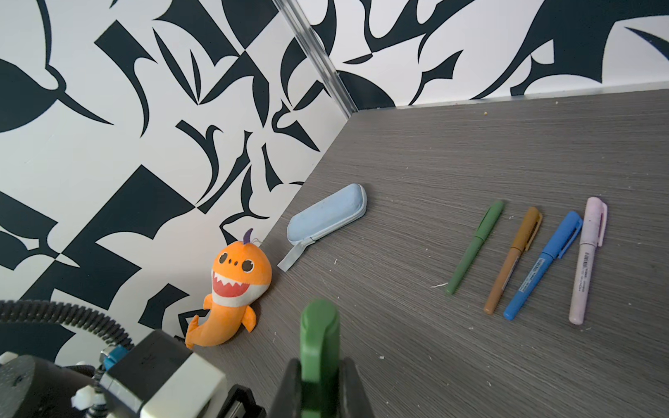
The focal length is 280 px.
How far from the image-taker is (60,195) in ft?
1.55

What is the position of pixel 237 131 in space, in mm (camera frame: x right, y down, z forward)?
(-232, -170, 654)

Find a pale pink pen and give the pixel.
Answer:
(586,259)

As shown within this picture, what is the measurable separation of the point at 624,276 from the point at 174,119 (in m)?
0.72

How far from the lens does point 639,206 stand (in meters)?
0.31

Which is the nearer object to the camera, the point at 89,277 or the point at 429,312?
the point at 429,312

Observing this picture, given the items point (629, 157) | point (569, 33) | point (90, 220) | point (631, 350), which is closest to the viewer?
point (631, 350)

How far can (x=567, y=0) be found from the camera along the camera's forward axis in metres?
0.39

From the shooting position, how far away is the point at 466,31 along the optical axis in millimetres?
488

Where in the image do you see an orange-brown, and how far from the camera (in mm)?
(514, 259), 337 mm

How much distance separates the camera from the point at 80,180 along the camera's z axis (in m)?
0.49

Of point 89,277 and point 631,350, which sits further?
point 89,277

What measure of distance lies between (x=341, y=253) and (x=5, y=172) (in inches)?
22.28

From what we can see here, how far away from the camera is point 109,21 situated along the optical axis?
18.64 inches

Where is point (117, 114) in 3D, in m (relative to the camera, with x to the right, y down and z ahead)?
(-0.407, -0.164, 0.505)

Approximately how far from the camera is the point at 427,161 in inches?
20.65

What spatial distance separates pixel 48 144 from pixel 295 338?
0.52 metres

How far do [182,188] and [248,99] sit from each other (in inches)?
9.63

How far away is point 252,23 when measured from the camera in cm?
62.7
